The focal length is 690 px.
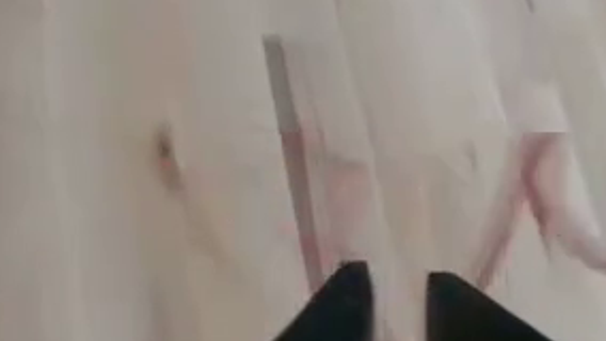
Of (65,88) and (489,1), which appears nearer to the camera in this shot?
(65,88)

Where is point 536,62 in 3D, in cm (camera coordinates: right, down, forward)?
(13.2, -6.1, 38.5)

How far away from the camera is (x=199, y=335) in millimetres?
250

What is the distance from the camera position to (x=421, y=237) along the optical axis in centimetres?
30.7

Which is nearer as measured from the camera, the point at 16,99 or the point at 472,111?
the point at 16,99

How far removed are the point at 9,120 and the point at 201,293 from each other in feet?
0.301

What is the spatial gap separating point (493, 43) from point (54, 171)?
240mm

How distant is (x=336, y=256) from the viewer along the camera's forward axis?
28.5cm

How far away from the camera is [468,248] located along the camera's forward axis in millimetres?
316

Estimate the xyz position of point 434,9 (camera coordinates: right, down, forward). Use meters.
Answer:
(0.070, -0.085, 0.363)

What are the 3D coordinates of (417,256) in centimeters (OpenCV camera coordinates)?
(5.0, 3.8, 30.2)

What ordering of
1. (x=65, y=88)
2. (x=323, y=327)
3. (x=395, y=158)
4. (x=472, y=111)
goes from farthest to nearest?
(x=472, y=111)
(x=395, y=158)
(x=65, y=88)
(x=323, y=327)

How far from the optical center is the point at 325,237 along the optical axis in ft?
0.940

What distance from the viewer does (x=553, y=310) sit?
0.324m

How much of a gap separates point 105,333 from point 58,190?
0.174 feet

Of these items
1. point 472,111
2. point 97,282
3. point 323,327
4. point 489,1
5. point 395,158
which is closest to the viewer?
point 323,327

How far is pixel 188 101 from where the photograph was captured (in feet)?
0.928

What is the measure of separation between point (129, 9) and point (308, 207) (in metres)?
0.109

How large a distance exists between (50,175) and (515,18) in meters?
0.269

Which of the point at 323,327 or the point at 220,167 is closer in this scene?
the point at 323,327

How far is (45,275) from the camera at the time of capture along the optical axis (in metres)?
0.236

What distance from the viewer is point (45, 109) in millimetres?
257

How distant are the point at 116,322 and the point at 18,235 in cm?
4.4
